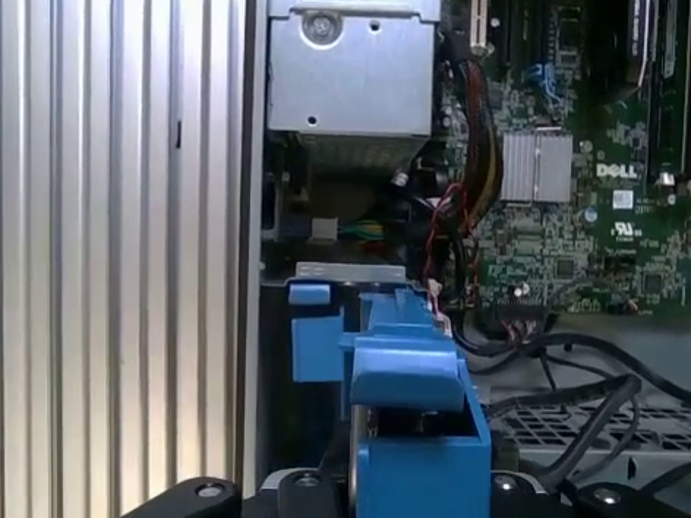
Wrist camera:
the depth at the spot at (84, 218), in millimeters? Estimated at 385 millimeters.
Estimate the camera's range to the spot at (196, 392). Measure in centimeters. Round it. It's 40 centimeters away.
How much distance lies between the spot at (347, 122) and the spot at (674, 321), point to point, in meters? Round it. Just about 0.29 meters.
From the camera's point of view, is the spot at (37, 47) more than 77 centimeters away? Nope.
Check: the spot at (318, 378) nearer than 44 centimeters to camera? Yep.
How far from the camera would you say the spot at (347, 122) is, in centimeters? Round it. Depth: 22 centimeters.
